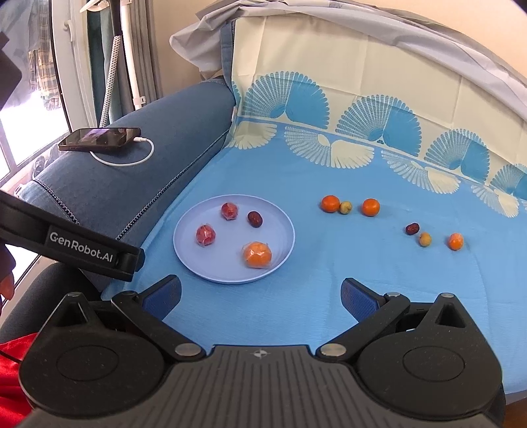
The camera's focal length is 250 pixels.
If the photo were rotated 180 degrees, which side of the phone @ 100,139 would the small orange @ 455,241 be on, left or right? left
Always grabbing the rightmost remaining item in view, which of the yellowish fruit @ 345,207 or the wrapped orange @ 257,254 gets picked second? the wrapped orange
